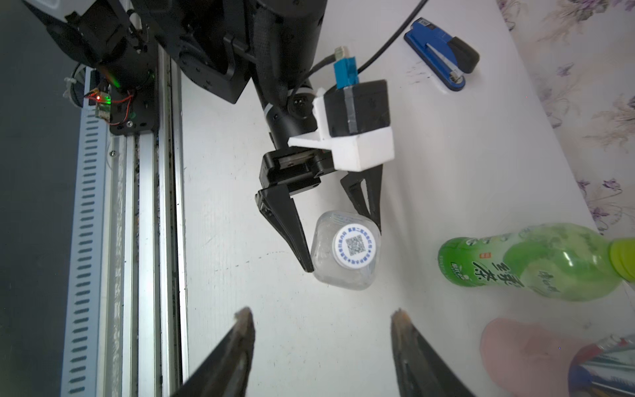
Mirror this picture across its vertical midline: is the green bottle near (556, 259) now right or left of centre?
left
To stack the green bottle near (556, 259) on top of the white cap near (354, 240), which way across the picture must the green bottle near (556, 259) be moved, right or left?
left
If you slide a card upward over the picture from the bottom, which of the blue stapler or the green bottle near (556, 259) disappears sooner?
the green bottle
Under the convention that brightness falls off with distance from the lens in a depth image, which object shows up more dimly, the green bottle near (556, 259) or the blue stapler?
the blue stapler
